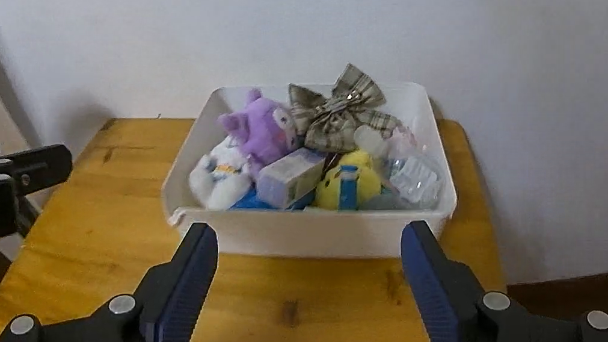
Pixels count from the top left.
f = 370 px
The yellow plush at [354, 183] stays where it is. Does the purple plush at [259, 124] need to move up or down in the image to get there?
Down.
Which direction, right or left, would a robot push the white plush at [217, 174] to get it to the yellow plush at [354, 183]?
Right.
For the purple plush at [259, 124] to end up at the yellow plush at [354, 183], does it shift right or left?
Right.
